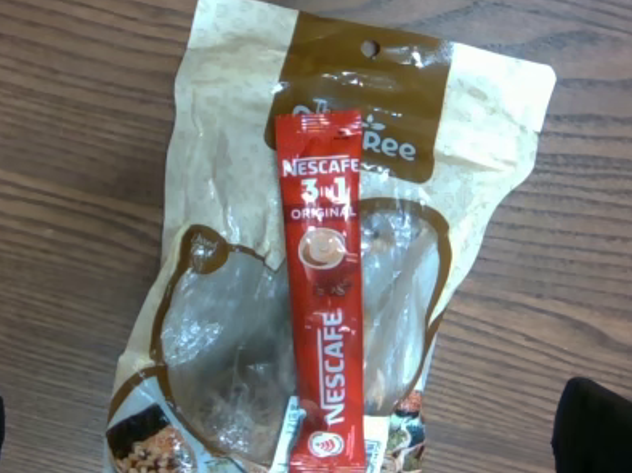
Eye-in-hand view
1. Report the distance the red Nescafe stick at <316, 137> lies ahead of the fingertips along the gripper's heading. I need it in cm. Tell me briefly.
I'd say 12.4 cm.
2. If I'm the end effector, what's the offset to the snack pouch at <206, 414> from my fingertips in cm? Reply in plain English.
Looks like 2.7 cm to the left, 10.2 cm down and 9.7 cm forward.
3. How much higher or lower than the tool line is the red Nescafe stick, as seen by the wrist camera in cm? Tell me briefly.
The red Nescafe stick is 1.4 cm up.
